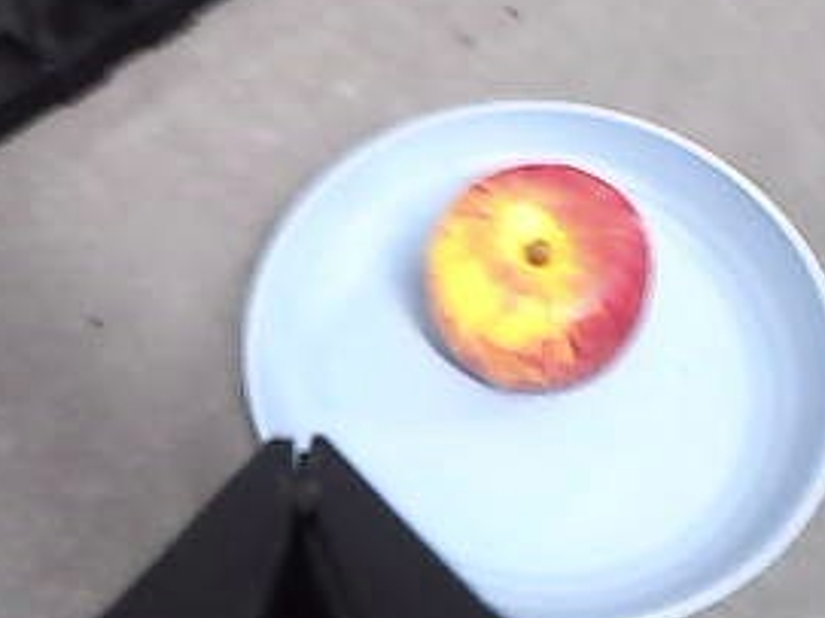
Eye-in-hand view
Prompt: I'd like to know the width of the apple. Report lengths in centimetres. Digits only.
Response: 7.3

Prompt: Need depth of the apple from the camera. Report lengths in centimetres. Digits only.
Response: 45.3

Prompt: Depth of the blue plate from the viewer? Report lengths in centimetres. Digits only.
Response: 45.5

